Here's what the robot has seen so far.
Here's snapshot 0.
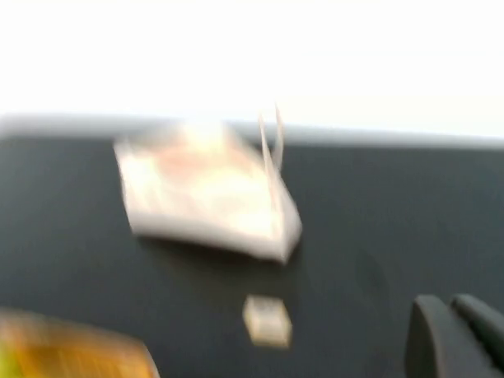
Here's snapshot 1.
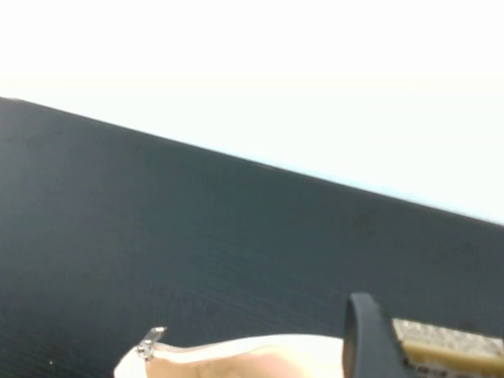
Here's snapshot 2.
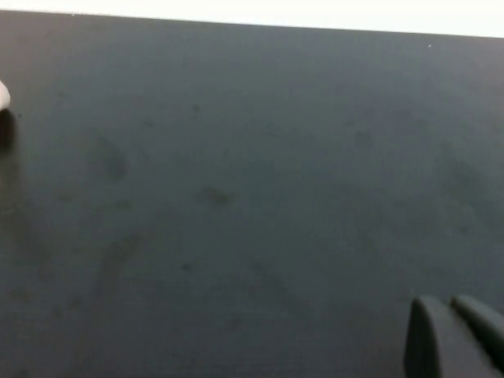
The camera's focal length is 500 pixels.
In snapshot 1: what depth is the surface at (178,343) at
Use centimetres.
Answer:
I'd say 33.1 centimetres.
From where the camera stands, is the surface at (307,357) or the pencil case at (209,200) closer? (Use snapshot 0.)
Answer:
The surface at (307,357), it seems.
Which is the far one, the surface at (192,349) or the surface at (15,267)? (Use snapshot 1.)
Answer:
It's the surface at (15,267).
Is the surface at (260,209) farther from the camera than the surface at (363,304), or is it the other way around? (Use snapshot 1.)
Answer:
Farther: the surface at (260,209)
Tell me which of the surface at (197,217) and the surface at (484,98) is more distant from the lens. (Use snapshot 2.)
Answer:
The surface at (484,98) is farther.
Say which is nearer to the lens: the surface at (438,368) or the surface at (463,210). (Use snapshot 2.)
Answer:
The surface at (438,368), it seems.
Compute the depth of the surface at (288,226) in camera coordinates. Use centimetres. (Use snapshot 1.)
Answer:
Maybe 38.7 centimetres.
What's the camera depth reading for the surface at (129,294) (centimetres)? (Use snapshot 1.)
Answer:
It's about 36.1 centimetres away.
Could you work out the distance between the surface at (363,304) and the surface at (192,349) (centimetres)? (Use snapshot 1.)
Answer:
Close to 23.9 centimetres.
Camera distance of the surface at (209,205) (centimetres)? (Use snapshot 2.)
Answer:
Approximately 35.1 centimetres.
